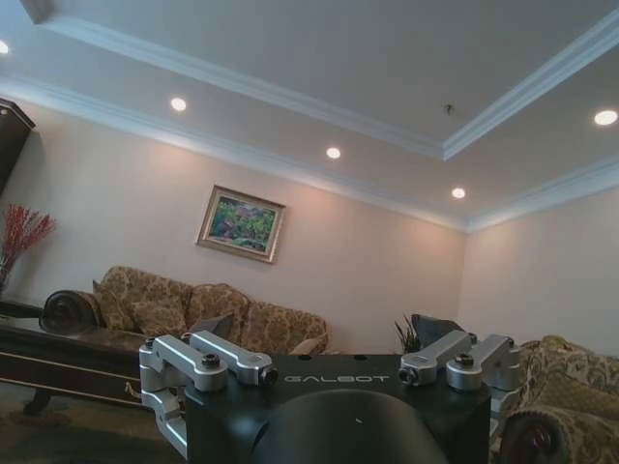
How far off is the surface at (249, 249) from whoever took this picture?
About 3749mm from the camera.
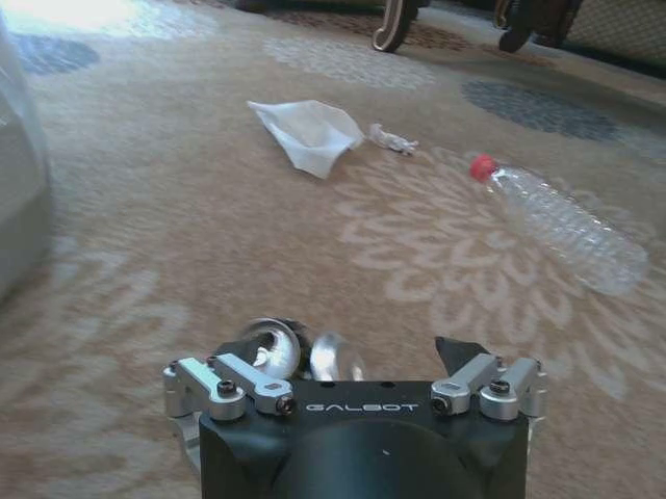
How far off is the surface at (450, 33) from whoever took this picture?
About 1632mm from the camera.
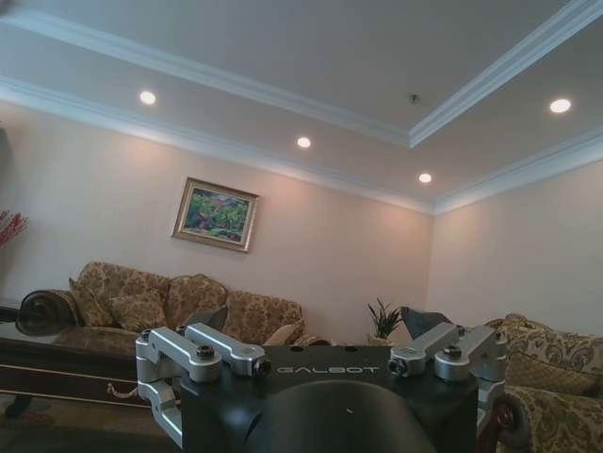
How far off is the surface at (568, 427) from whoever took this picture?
About 1281mm from the camera.
